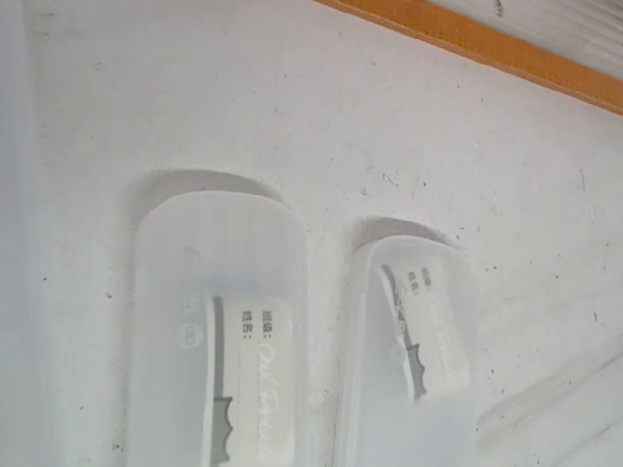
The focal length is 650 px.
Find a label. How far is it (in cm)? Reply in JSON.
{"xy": [253, 390], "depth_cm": 28.3}
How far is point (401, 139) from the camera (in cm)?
36.6
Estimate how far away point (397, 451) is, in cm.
31.2
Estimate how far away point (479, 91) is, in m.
0.409
